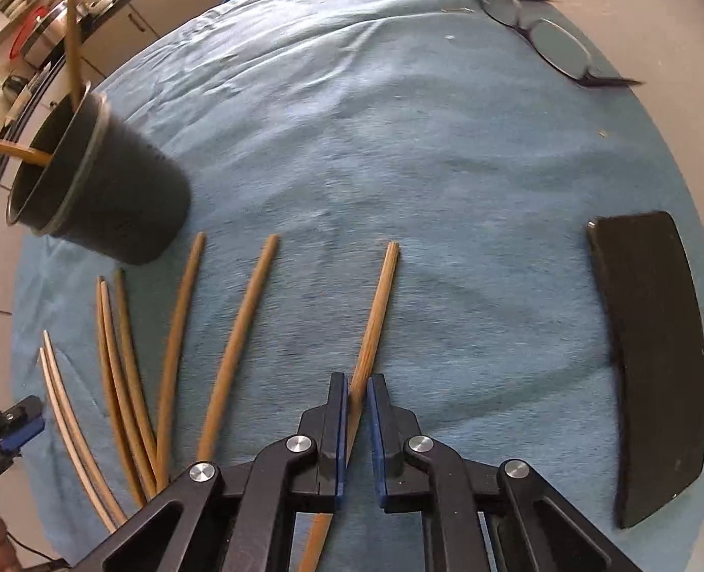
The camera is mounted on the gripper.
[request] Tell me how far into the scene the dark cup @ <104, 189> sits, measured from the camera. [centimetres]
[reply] 10.9cm
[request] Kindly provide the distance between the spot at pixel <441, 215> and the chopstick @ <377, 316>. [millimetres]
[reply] 56mm
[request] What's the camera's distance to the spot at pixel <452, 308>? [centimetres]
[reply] 12.8cm
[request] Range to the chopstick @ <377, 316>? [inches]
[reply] 5.2in
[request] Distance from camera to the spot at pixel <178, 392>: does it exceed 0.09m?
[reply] yes
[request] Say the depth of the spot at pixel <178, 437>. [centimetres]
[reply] 14.0cm
